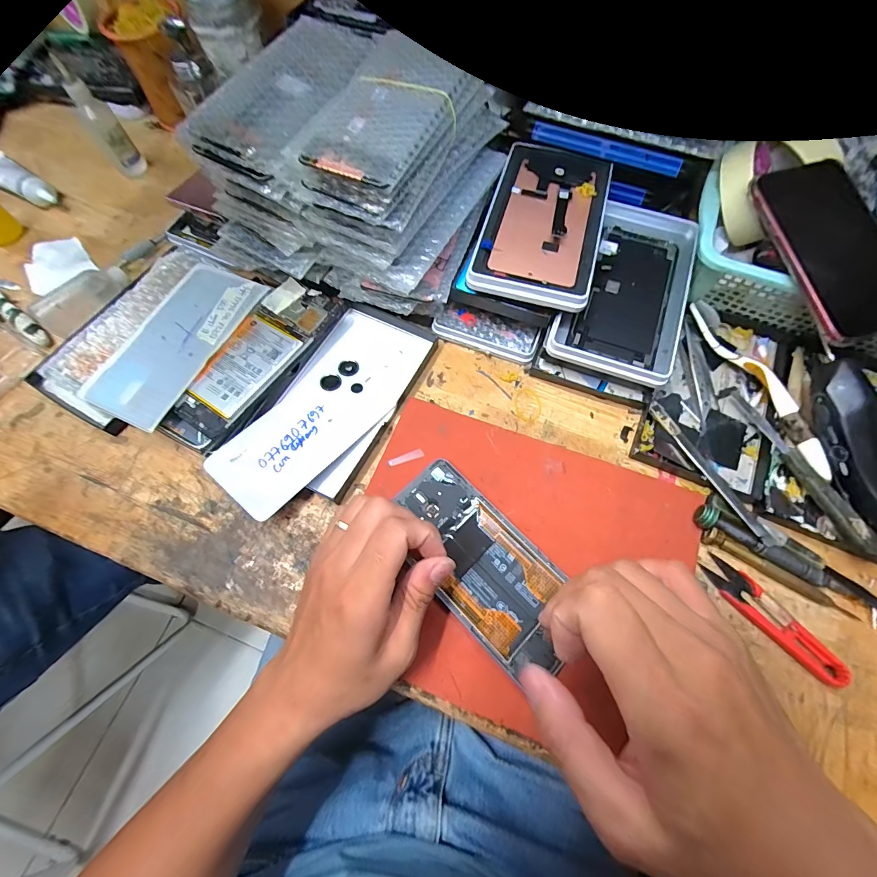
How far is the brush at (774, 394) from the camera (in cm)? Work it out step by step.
Edge pixels: (691, 303), (831, 469)
True size parallel to the image plane ≈ 18.6 cm
Size in the image = √((831 − 691)² + (469 − 303)²) = 217 px
Focal length ≈ 400 px
Depth = focal length × true size / size in the image = 400 × 18.6 / 217 = 34.3 cm
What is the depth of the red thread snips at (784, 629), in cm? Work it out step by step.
Edge pixels: (707, 553), (849, 685)
True size parallel to the image plane ≈ 13.6 cm
Size in the image = √((849 − 707)² + (685 − 553)²) = 194 px
Depth = focal length × true size / size in the image = 400 × 13.6 / 194 = 28.0 cm
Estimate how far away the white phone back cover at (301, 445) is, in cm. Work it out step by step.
Edge pixels: (229, 496), (384, 364)
True size parallel to the image plane ≈ 17.4 cm
Size in the image = √((384 − 229)² + (496 − 364)²) = 204 px
Depth = focal length × true size / size in the image = 400 × 17.4 / 204 = 34.1 cm
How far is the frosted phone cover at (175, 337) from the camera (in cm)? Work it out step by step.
Edge pixels: (233, 273), (113, 417)
True size parallel to the image plane ≈ 17.0 cm
Size in the image = √((233 − 113)² + (417 − 273)²) = 187 px
Depth = focal length × true size / size in the image = 400 × 17.0 / 187 = 36.4 cm
